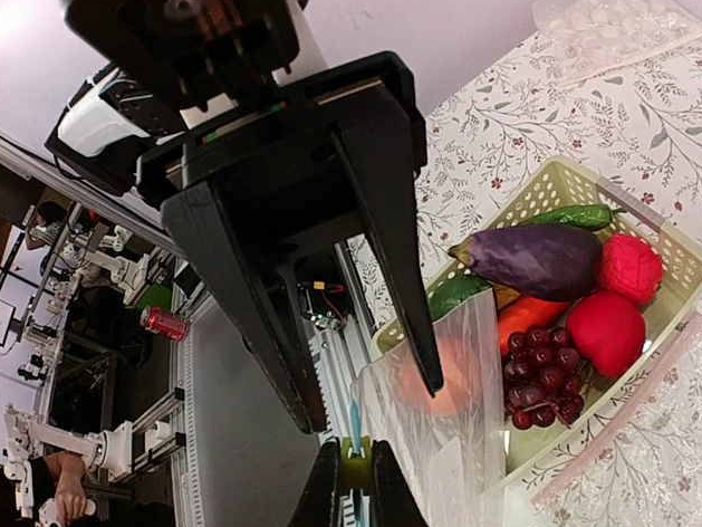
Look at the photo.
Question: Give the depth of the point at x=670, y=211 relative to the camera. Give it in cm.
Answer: Depth: 31 centimetres.

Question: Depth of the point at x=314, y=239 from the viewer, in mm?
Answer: It's roughly 151 millimetres from the lens.

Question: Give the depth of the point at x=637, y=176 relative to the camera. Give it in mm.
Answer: It's about 354 millimetres away.

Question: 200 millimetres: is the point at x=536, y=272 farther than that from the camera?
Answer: Yes.

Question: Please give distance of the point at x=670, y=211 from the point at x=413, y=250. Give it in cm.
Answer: I'd say 40 centimetres.

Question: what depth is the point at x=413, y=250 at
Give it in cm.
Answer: Roughly 10 centimetres.

